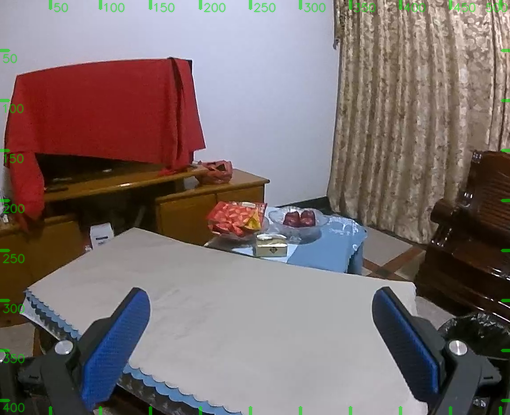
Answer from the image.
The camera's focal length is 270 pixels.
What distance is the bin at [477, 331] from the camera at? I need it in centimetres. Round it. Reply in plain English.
Its depth is about 53 centimetres.
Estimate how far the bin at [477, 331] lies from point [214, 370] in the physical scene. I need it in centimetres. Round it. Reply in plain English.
74 centimetres
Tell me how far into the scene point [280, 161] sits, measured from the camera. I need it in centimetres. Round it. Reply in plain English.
That's 258 centimetres.
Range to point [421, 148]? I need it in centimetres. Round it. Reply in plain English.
Depth: 211 centimetres.
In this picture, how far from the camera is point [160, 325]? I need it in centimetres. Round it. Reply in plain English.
Point [160, 325] sits about 66 centimetres away.
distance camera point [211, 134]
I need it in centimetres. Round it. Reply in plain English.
The depth is 209 centimetres.
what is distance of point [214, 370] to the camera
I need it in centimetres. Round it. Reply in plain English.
Estimated at 53 centimetres.
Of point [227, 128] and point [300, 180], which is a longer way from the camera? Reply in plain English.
Point [300, 180].
